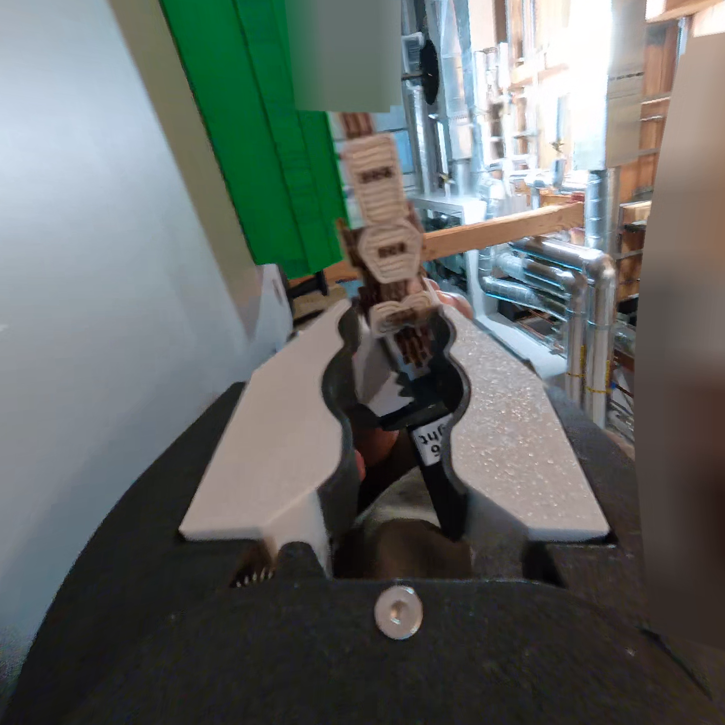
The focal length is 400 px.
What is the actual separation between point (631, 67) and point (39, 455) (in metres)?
3.086

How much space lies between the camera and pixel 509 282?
3.893m

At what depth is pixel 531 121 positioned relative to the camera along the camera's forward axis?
12.317 feet

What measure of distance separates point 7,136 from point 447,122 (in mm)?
5588

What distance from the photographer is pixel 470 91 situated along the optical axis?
412.3cm

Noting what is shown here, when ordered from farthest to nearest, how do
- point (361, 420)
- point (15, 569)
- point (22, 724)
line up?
point (361, 420), point (15, 569), point (22, 724)

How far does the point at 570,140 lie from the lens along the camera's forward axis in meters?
2.625

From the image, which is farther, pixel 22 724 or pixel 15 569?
pixel 15 569

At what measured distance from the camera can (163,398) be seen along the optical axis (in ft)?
0.496

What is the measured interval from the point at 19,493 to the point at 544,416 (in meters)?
0.105

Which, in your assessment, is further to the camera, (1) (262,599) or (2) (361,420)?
(2) (361,420)

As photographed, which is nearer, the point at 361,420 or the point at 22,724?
the point at 22,724

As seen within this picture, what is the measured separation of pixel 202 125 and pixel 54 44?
21.3 cm

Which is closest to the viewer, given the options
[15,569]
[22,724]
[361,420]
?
[22,724]

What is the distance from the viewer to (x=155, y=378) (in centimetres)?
15.0

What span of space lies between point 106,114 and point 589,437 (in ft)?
0.659

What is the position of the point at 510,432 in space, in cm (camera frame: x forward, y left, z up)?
(8.0, -3.2, -1.4)

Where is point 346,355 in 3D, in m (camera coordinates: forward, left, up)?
(0.105, 0.003, 0.002)

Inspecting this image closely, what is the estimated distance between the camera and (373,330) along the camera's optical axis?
13.8 cm

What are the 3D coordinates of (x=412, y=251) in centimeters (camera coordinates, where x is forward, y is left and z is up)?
(12.8, -1.8, 3.8)

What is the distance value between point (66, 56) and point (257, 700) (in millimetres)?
191

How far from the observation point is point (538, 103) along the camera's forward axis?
132.58 inches

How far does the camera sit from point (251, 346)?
1.003 ft
